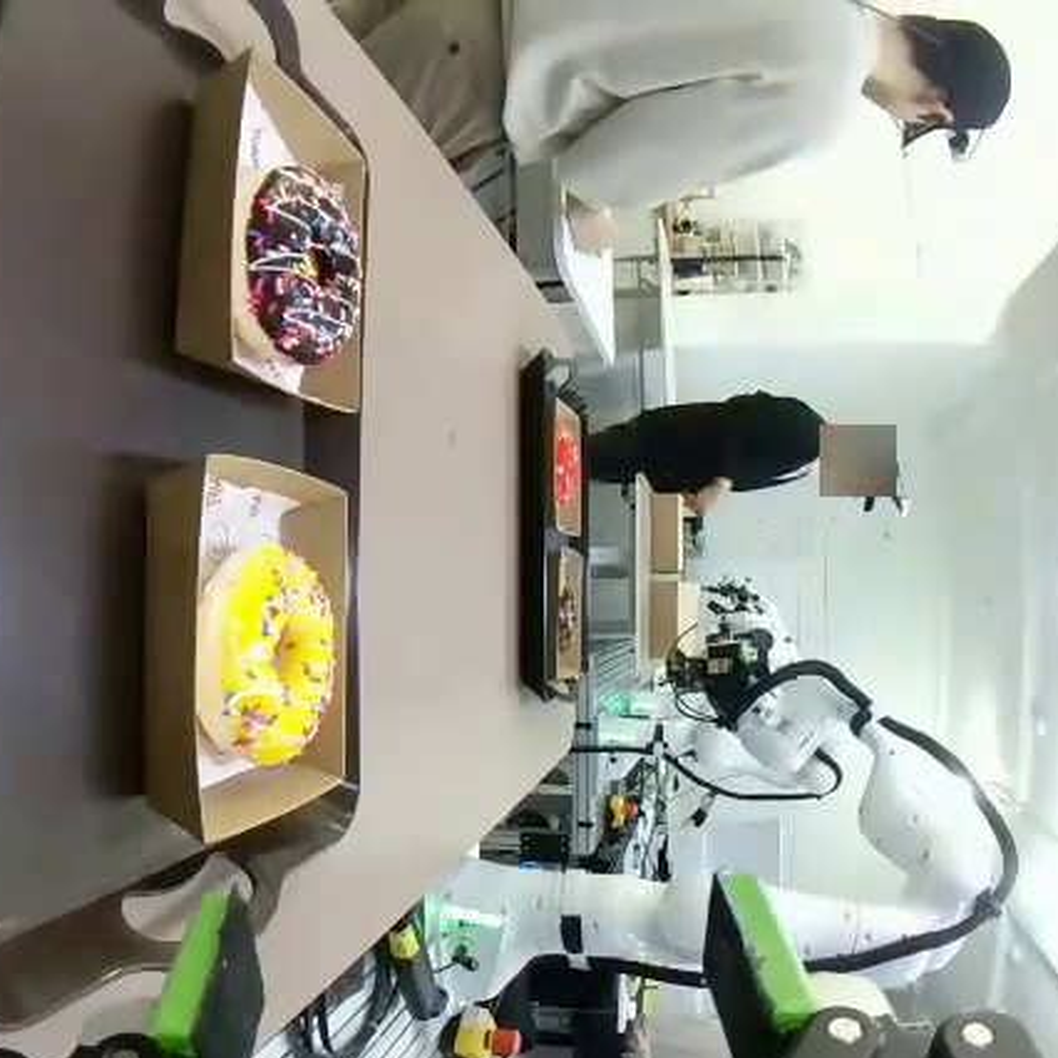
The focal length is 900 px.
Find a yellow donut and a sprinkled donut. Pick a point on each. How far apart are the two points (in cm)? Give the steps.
Yellow donut: at (266, 632), depth ~ 37.3 cm
Sprinkled donut: at (301, 286), depth ~ 37.3 cm
Gap across the image ~ 15.2 cm
Depth gap = 37.3 - 37.3 = 0.0 cm
Total distance = sqrt(gap across the image**2 + depth gap**2) = sqrt(15.2**2 + 0.0**2) = 15.2 cm
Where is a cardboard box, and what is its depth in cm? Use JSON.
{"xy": [284, 130], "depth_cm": 38.9}
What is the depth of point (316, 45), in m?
0.47
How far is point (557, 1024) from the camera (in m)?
3.35
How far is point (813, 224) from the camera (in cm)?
440.2
